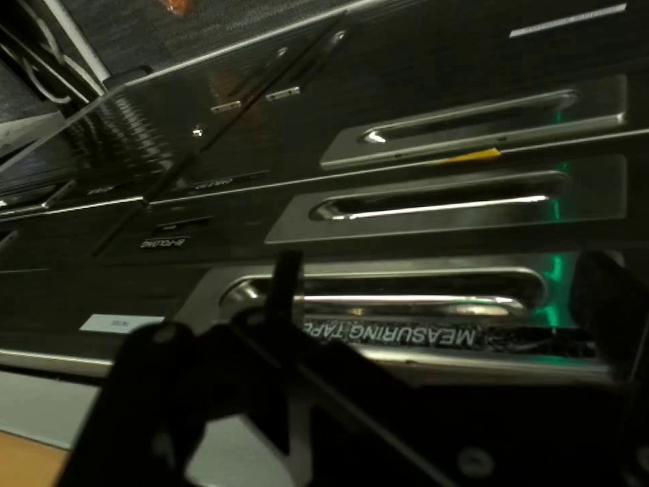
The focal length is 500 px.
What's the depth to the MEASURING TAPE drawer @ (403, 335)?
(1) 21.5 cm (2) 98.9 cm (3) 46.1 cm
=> 1
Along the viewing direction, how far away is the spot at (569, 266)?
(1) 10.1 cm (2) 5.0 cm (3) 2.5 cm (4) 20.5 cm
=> 4
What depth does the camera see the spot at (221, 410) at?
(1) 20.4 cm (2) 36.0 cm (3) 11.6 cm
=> 3
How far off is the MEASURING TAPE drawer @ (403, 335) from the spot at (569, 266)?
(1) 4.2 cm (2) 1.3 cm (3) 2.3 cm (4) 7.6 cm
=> 4
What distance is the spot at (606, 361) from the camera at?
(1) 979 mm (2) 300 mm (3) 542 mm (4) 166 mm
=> 4
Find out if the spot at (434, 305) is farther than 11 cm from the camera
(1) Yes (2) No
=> 1
